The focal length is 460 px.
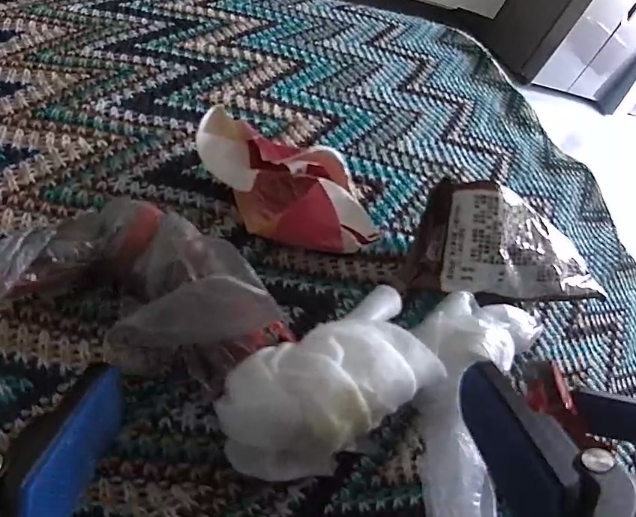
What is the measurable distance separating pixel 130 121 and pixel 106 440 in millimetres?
123

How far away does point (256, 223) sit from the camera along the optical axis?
155mm

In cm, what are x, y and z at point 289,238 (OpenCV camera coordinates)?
(-0.9, -0.7, 15.4)

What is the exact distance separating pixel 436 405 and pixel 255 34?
0.213 meters

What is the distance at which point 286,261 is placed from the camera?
0.529ft

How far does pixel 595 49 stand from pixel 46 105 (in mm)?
2330

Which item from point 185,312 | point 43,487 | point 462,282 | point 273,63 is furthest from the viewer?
point 273,63

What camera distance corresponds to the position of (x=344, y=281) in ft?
0.548

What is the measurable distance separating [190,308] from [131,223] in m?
0.032

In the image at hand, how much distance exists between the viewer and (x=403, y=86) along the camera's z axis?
268 millimetres

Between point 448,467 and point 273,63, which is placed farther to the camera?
point 273,63

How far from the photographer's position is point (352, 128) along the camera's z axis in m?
0.221

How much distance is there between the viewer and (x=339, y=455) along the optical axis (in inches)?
5.10

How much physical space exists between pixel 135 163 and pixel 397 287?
0.358 feet

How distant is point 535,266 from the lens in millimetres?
172

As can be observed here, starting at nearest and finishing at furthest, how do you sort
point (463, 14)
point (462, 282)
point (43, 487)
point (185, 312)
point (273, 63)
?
1. point (43, 487)
2. point (185, 312)
3. point (462, 282)
4. point (273, 63)
5. point (463, 14)

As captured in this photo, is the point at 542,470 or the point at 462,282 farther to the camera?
the point at 462,282

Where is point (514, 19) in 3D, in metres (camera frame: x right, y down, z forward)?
(0.900, -1.055, 1.730)

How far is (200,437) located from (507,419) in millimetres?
79

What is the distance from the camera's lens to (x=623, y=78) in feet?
6.889

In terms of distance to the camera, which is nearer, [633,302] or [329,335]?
[329,335]

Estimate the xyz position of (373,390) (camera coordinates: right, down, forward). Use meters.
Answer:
(0.013, 0.030, 0.103)

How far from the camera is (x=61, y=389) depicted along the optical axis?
0.351 feet
